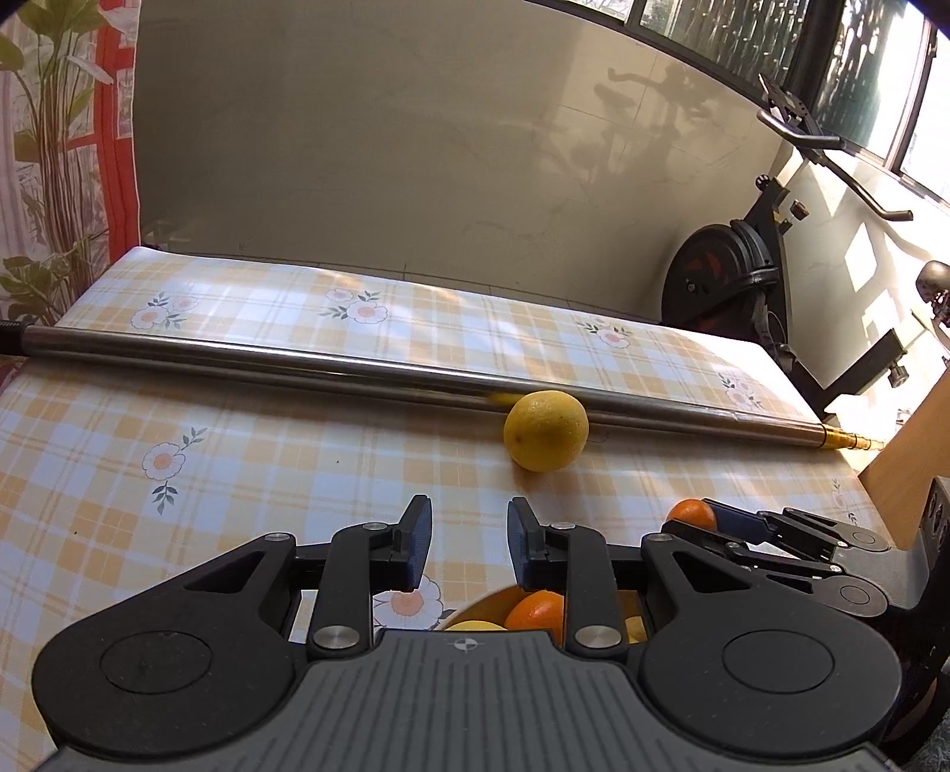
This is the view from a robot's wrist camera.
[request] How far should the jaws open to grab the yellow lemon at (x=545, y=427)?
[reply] 5.8 cm
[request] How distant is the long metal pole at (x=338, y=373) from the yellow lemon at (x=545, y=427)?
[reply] 14.9 cm
